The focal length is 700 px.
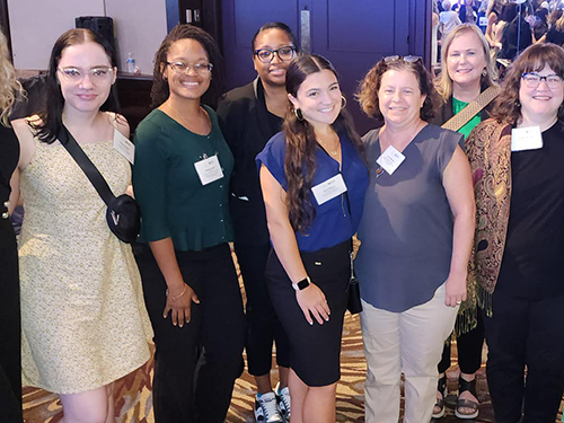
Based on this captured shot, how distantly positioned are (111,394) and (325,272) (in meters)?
0.78

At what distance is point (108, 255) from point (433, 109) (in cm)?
123

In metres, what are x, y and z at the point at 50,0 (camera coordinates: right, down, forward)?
(-1.97, -1.82, 6.29)

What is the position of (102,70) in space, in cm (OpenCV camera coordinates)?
(-53, -43, 219)

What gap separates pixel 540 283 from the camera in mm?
2292

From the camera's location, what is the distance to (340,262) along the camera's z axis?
2301 mm

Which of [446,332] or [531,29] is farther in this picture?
[531,29]

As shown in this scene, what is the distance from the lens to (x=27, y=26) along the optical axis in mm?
6437

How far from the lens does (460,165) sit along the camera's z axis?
2234 mm

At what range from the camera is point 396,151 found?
2.24 metres

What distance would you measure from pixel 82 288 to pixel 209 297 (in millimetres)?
452

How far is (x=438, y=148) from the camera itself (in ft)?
7.31

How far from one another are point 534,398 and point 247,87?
5.14 feet

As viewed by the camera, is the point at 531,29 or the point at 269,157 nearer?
the point at 269,157

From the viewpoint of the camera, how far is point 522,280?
2310mm

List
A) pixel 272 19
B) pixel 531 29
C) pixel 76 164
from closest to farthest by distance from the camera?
1. pixel 76 164
2. pixel 531 29
3. pixel 272 19

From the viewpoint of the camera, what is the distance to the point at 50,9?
6321 mm

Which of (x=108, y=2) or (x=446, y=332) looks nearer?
(x=446, y=332)

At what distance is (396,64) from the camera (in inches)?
88.9

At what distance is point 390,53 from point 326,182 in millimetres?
3454

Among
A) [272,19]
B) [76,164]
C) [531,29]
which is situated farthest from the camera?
[272,19]

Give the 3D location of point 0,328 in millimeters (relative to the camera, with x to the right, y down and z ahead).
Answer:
(-780, 325, 2145)

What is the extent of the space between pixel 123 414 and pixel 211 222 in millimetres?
1196
